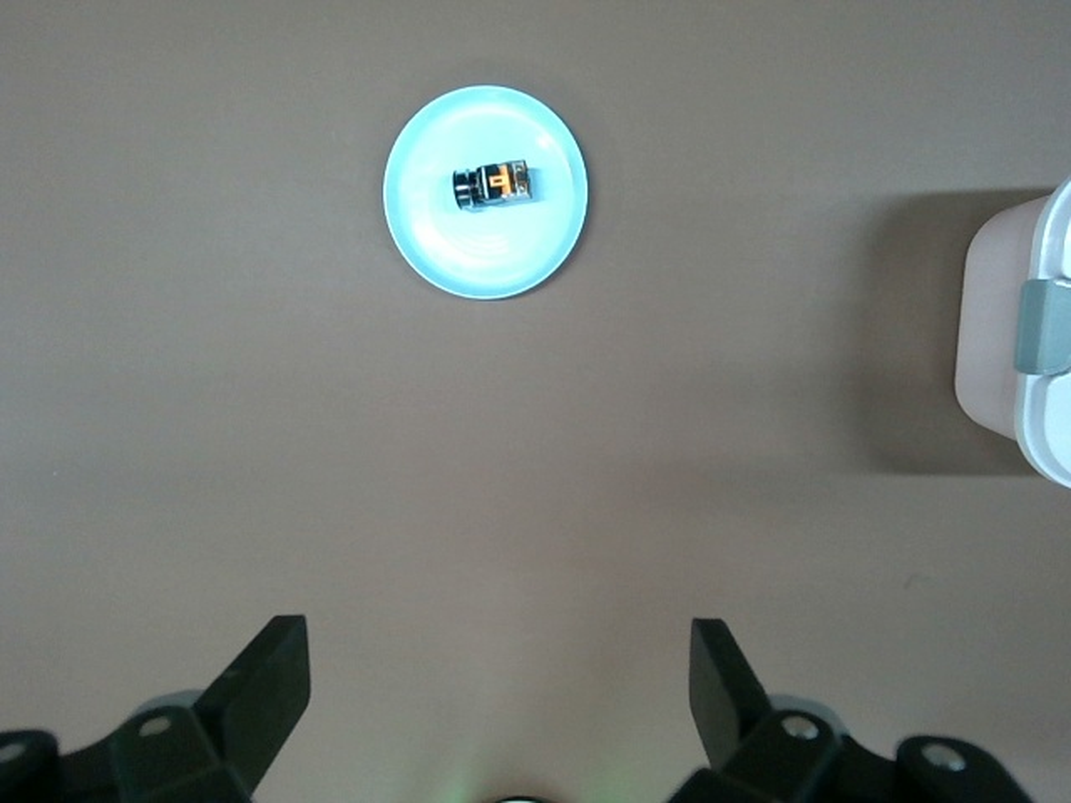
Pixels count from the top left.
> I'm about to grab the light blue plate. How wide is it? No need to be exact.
187 mm
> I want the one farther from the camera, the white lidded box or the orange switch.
The orange switch
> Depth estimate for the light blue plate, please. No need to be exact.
603 mm
